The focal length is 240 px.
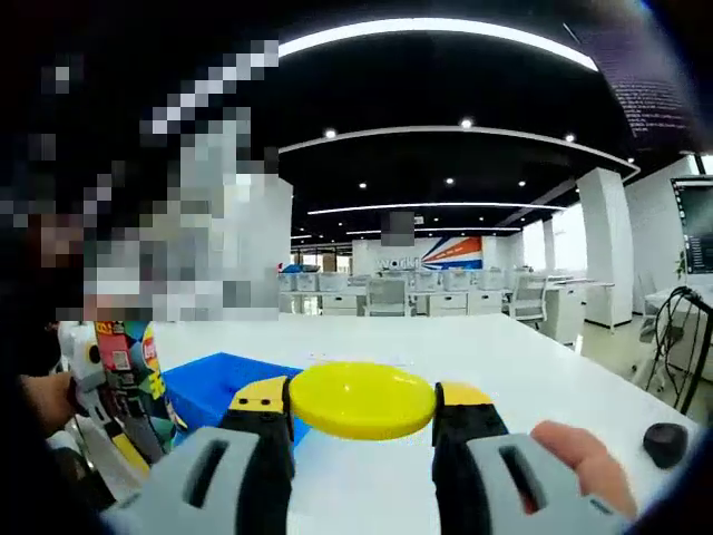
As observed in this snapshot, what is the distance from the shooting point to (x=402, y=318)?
1.084m

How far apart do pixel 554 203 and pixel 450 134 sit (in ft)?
11.302

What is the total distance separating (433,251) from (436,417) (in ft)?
19.499

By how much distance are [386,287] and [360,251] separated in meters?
3.390

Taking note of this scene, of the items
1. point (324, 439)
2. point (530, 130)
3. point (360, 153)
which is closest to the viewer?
point (324, 439)

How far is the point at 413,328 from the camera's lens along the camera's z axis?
2.902 feet

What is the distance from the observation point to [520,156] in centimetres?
291.1

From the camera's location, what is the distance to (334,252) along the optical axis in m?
5.750

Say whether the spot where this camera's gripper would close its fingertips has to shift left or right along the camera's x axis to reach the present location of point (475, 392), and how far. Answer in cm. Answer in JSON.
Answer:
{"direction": "right", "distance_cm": 3.3}

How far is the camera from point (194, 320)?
910mm

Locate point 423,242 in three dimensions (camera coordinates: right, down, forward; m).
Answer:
(1.369, -0.663, 5.808)

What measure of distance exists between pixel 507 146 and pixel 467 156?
2.315 feet

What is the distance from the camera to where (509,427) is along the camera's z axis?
232 millimetres

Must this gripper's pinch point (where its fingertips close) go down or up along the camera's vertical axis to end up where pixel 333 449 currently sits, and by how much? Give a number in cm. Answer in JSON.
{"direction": "down", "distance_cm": 17.5}

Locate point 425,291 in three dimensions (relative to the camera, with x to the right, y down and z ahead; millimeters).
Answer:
(591, 242, 2456)

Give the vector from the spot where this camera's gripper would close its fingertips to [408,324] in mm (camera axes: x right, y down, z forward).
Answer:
(149, 177, 822)

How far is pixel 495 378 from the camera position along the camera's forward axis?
0.396 m

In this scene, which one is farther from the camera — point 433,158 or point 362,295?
point 433,158

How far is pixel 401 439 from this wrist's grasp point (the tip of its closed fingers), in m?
0.217

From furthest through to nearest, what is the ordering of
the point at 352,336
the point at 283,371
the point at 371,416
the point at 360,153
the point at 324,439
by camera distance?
the point at 360,153 > the point at 352,336 > the point at 283,371 > the point at 324,439 > the point at 371,416

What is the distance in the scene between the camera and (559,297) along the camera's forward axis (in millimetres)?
1982

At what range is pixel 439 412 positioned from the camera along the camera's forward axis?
0.077 m

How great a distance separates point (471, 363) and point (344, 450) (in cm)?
37.7

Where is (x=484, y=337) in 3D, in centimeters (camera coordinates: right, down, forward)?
(37.7, 22.6, 69.0)

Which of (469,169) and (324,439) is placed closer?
(324,439)

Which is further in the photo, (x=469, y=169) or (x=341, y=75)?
(x=469, y=169)

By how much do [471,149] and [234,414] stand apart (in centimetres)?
388.0
